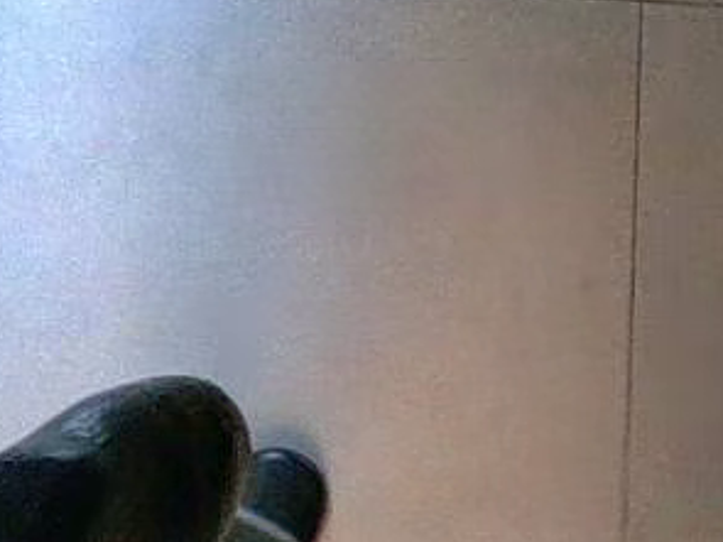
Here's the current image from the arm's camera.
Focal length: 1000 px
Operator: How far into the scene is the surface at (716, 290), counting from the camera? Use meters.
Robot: Around 0.590 m
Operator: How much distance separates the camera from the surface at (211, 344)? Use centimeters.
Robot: Around 59.5 cm
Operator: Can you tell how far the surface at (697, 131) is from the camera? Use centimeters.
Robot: Around 59.1 cm
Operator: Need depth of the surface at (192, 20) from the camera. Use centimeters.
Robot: Around 59.4 cm
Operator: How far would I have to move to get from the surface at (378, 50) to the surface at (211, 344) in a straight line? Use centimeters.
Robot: Around 19.9 cm
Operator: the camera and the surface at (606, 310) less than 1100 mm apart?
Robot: Yes
